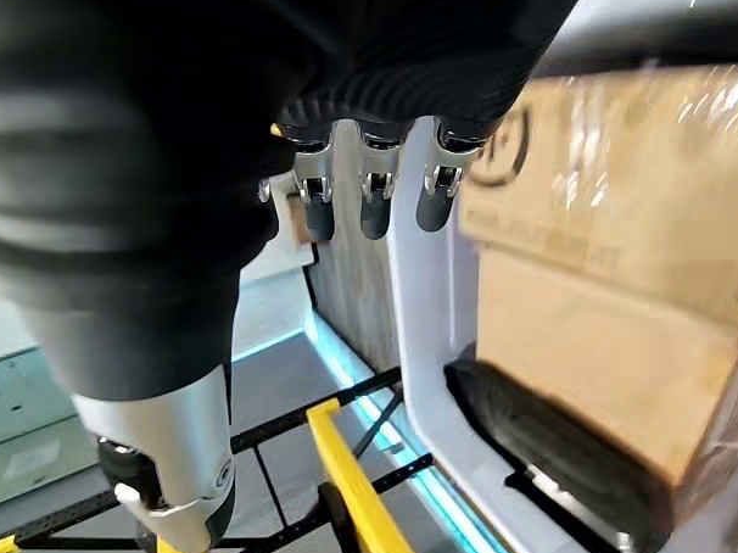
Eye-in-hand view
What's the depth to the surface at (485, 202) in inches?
Around 15.5 in.
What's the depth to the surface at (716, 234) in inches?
Around 9.7 in.
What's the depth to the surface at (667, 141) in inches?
Around 9.9 in.
